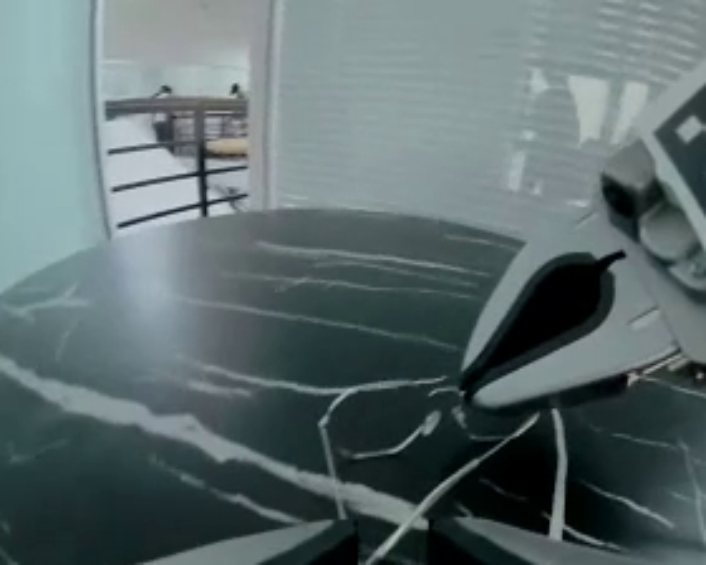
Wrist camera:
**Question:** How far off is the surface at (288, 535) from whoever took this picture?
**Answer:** 80 mm.

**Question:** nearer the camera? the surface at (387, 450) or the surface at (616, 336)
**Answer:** The surface at (616, 336).

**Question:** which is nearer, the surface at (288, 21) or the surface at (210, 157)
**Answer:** The surface at (288, 21).

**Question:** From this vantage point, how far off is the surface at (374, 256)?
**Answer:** 496 mm.

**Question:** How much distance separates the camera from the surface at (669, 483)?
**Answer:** 167 mm.

